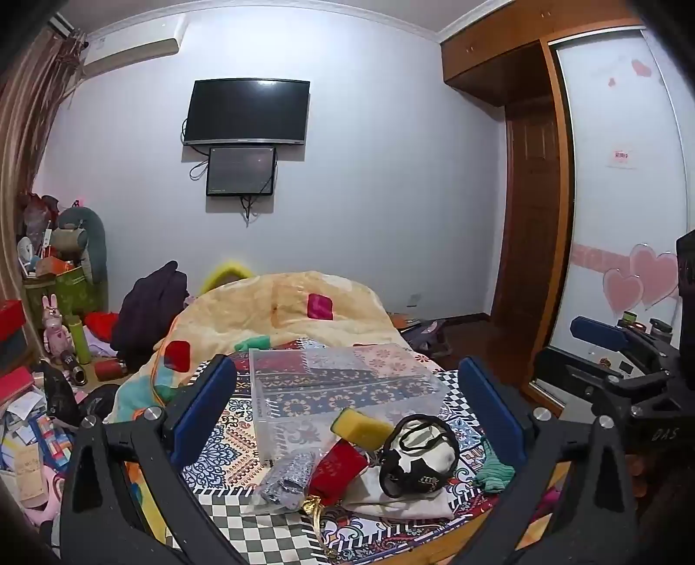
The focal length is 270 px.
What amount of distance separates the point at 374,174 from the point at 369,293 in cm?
97.3

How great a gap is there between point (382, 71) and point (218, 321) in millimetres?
1870

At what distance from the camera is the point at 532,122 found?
5.001 feet

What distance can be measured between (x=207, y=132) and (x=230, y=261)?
788 mm

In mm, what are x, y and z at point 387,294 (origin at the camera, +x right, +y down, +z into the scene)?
(286, 101, 1905)

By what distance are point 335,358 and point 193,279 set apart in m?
1.375

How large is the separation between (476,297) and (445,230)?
735mm

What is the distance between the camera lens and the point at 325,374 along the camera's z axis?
430 mm

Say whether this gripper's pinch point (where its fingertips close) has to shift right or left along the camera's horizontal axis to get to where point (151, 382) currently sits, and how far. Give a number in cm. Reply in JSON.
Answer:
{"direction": "left", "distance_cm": 46.6}

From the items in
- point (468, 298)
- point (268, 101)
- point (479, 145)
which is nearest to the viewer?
point (268, 101)

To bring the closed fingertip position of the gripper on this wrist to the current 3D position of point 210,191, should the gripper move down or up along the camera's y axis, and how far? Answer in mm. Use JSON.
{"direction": "up", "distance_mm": 530}

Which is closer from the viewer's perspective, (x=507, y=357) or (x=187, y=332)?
(x=187, y=332)

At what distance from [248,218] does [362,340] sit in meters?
1.092

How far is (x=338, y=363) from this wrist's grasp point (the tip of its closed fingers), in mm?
319

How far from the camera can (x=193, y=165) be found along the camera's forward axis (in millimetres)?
1273

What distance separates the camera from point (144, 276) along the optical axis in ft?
4.318

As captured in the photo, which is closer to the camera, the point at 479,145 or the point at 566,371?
the point at 566,371

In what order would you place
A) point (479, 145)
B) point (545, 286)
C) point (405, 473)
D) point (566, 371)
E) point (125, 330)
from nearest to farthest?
point (566, 371), point (405, 473), point (125, 330), point (545, 286), point (479, 145)

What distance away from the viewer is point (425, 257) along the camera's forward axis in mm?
1928

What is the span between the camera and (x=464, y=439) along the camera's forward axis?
1.021ft

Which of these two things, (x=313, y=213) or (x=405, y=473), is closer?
(x=405, y=473)

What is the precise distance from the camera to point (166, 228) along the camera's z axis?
1307 mm

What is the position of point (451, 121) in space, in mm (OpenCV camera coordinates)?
(808, -1245, 1710)

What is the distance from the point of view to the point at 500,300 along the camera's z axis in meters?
2.104

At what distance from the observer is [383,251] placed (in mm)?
1803

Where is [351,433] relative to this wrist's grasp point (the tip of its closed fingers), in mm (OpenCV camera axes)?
(4, 116, 102)

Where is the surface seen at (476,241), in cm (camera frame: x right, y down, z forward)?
(108.9, -32.8, 205.9)
